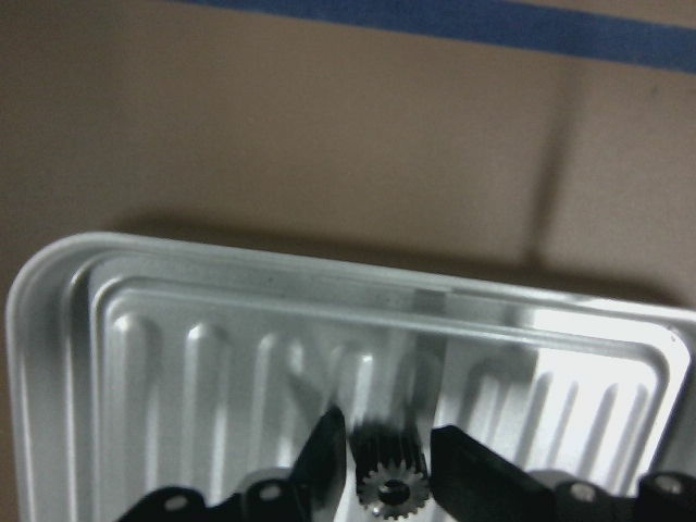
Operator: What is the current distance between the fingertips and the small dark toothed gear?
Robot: 0.028 metres.
